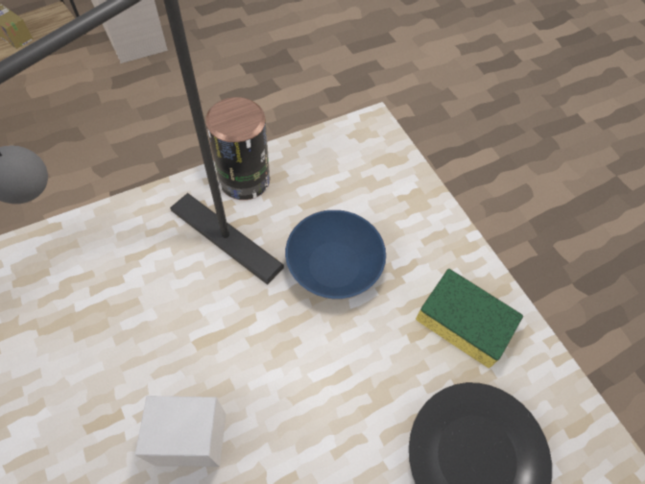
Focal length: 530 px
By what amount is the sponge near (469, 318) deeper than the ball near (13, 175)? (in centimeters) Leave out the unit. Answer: 24.4
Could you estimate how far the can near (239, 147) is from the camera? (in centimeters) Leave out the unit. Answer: 59.2
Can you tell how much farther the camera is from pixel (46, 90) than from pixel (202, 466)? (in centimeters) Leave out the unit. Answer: 115.1
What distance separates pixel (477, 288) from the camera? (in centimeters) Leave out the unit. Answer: 59.8
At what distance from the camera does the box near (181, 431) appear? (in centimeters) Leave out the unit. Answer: 47.4
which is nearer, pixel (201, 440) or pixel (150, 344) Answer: pixel (201, 440)
